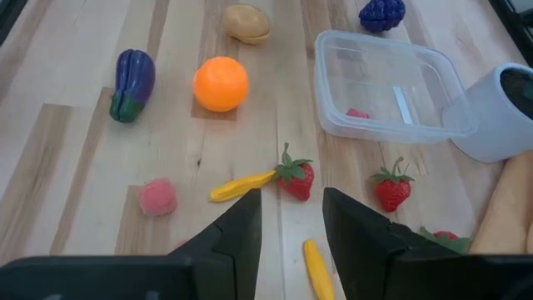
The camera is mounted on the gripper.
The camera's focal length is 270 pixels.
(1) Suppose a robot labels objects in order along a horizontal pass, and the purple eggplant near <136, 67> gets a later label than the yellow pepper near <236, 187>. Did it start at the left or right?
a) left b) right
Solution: b
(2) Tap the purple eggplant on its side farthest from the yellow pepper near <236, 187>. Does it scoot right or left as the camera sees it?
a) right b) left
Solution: a
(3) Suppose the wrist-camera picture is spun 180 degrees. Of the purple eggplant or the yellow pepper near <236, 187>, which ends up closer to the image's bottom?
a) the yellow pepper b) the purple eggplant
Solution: b
